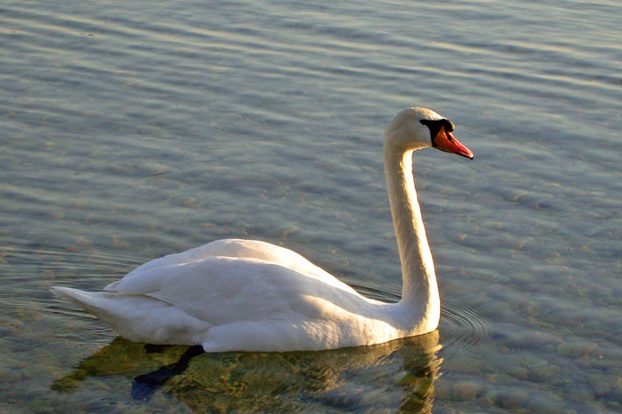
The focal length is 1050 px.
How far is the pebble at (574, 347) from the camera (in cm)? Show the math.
Opposite edges: (556, 347), (597, 347)
Actual size ≈ 29.3 cm
Apparent size = 597 - 556 = 41 px
Distance from the camera = focal length · actual size / apparent size = 1050 · 29.3 / 41 = 750.4 cm
